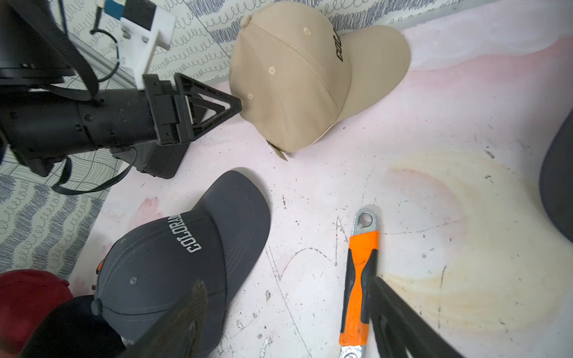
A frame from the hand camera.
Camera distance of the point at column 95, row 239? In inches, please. 20.1 in
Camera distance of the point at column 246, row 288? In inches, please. 10.4 in
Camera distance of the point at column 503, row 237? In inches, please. 6.7 in
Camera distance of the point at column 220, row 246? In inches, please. 10.5 in
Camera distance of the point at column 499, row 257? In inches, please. 6.6 in
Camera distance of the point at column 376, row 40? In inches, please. 11.6 in
